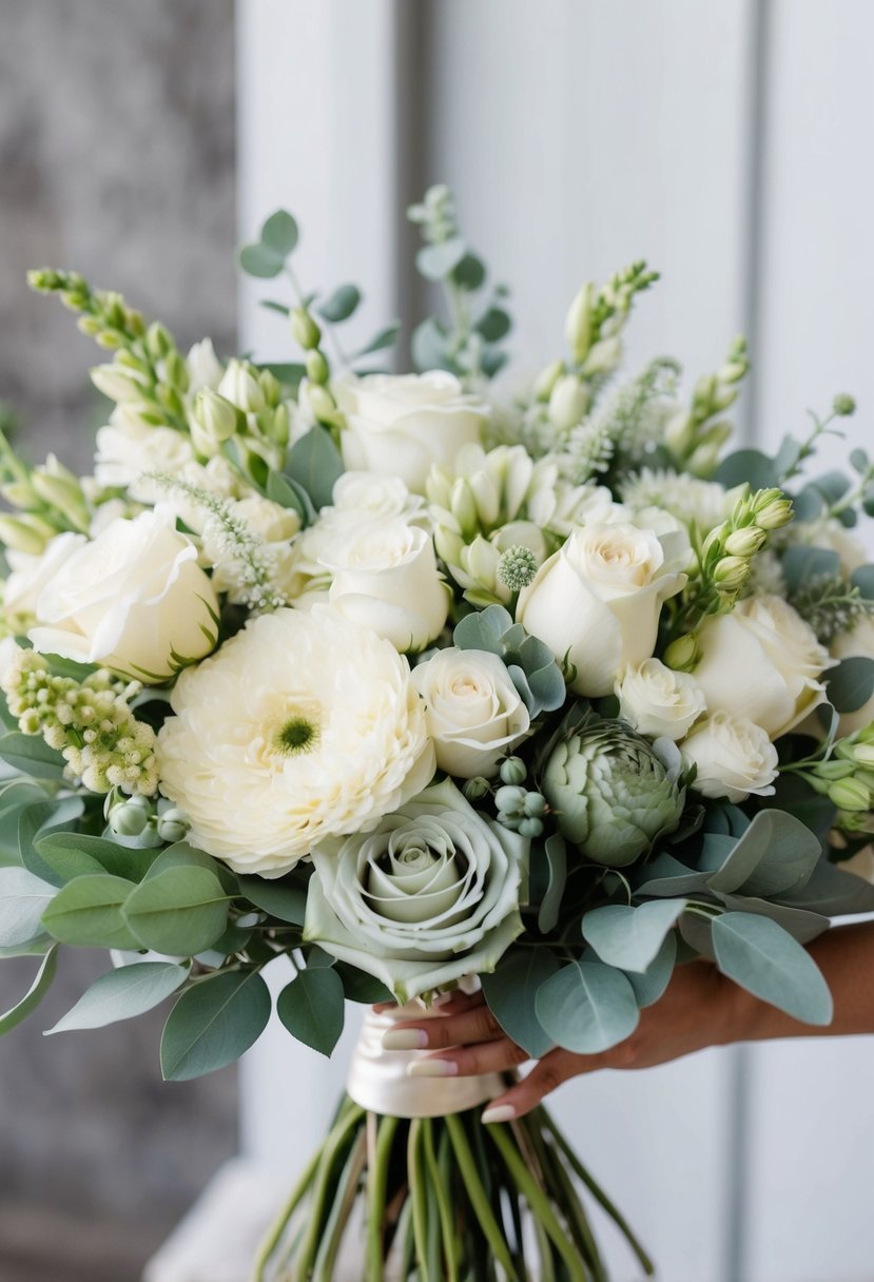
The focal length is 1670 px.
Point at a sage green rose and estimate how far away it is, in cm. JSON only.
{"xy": [420, 892], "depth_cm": 53.6}
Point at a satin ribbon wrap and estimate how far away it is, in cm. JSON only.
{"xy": [402, 1088], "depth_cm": 63.3}
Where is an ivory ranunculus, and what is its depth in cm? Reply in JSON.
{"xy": [291, 740], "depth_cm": 56.3}
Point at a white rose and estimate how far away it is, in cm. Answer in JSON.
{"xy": [130, 601], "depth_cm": 55.0}
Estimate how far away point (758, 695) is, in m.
0.58
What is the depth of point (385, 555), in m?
0.57
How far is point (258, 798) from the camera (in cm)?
54.7
